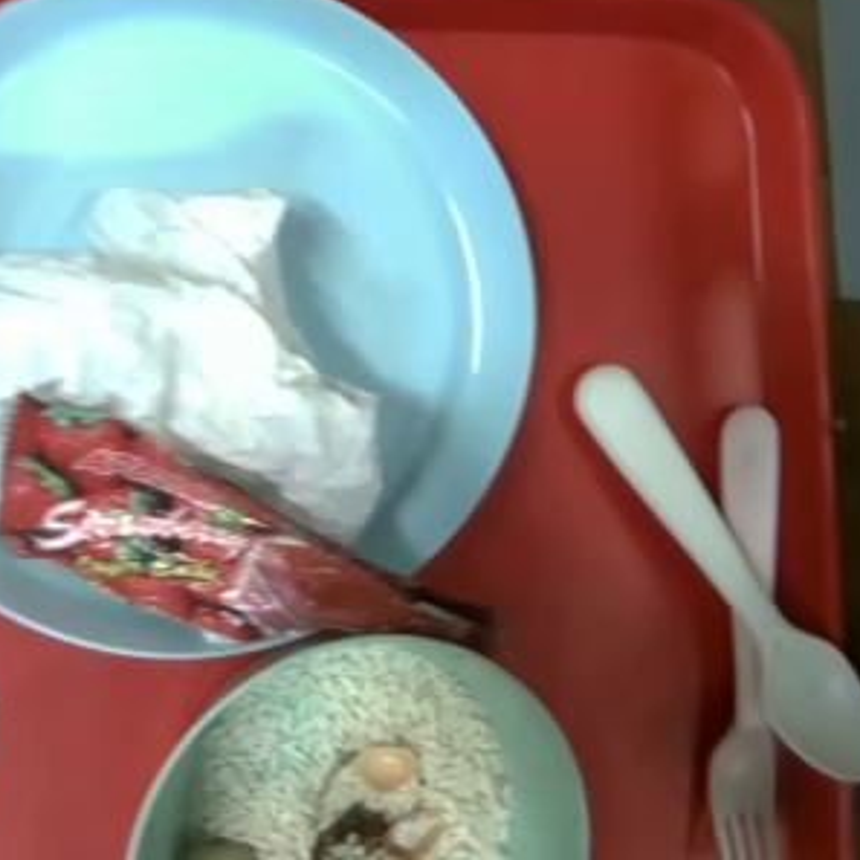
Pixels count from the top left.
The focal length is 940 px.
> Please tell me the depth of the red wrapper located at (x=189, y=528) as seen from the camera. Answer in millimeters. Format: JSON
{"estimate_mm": 241}
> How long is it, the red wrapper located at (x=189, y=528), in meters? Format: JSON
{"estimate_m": 0.107}
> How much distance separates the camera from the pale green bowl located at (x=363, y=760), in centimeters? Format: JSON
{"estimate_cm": 26.9}
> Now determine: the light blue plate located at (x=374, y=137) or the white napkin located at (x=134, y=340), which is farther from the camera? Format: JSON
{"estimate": "light blue plate"}
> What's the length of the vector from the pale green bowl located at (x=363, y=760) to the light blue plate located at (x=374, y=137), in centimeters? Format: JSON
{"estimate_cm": 18.1}
